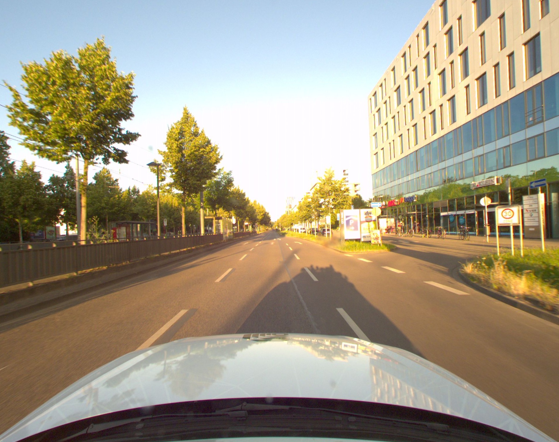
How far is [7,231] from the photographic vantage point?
4822 centimetres

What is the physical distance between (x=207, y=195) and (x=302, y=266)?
1823 cm

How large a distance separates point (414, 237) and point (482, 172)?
27.4 ft

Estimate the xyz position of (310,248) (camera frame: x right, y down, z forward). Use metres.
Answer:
(2.23, 2.05, 21.24)

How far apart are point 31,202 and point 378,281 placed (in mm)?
21776

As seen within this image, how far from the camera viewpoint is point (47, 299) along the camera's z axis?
5.56 m

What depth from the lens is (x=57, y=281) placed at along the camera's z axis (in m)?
6.51

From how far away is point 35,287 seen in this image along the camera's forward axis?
19.4 feet

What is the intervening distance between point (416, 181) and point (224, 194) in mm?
25516

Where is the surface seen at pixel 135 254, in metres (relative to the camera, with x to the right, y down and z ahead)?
(-5.74, 1.33, 10.75)

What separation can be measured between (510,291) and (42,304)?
370 inches

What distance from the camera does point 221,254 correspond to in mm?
16908

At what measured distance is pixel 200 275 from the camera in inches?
362

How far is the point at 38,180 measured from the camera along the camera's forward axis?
19.0 m

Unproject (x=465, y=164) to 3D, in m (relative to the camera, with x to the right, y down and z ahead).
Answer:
(17.89, -5.35, 28.56)

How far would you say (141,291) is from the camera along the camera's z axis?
6816 millimetres

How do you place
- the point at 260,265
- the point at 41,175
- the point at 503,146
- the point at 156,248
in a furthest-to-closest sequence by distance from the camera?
the point at 503,146 > the point at 41,175 > the point at 156,248 > the point at 260,265

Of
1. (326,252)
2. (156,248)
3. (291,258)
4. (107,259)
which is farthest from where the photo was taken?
(326,252)

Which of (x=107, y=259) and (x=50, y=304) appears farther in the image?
(x=107, y=259)

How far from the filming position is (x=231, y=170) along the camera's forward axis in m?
29.7

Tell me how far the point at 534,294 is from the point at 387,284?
281cm

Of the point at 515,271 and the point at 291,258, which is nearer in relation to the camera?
the point at 515,271

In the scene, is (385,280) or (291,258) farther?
(291,258)
